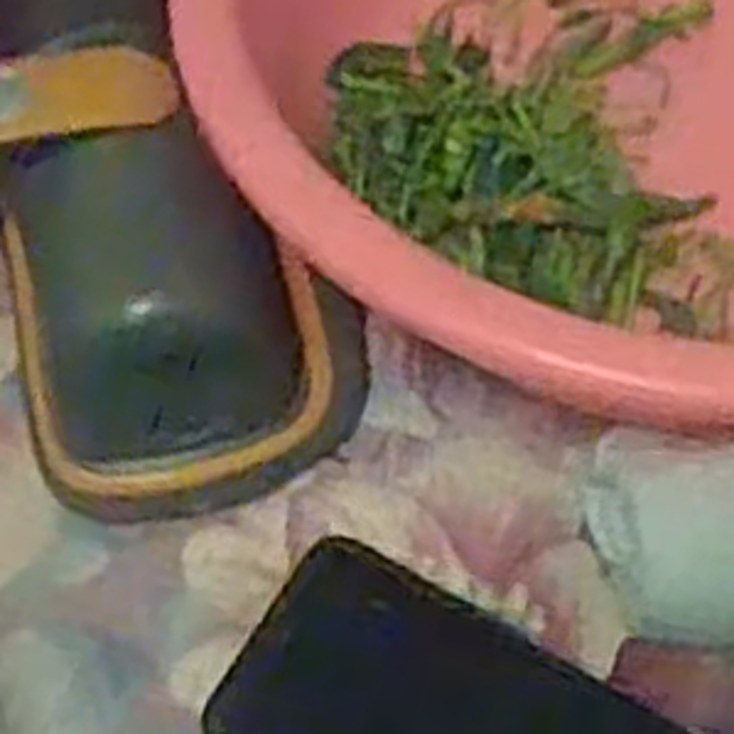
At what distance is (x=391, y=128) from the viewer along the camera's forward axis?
59.3 centimetres

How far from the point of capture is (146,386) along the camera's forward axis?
52.3 cm

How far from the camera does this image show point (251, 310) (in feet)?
1.75

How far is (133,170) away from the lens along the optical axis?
20.52 inches

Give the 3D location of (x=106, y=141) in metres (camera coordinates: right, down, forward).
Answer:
(-0.081, -0.070, 0.520)

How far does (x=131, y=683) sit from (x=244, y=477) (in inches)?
3.01

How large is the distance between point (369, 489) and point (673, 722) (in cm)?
12.1

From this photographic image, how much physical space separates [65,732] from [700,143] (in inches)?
13.27

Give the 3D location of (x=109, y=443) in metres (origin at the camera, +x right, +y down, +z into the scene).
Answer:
(-0.081, 0.024, 0.524)

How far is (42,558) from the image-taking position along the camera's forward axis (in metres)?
0.53

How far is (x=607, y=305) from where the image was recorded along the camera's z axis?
22.35 inches

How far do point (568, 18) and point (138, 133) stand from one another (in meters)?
0.21

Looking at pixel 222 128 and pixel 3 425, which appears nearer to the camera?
pixel 222 128

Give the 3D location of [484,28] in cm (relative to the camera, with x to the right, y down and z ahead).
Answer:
(4.5, -13.0, 64.9)

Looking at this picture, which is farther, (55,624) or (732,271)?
(732,271)

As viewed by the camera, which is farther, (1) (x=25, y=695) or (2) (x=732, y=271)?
(2) (x=732, y=271)

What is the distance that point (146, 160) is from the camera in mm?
522

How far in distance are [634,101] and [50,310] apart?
9.32 inches

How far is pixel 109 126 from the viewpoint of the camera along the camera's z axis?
0.52 metres

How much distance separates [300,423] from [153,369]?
5.2cm

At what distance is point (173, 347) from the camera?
20.69 inches
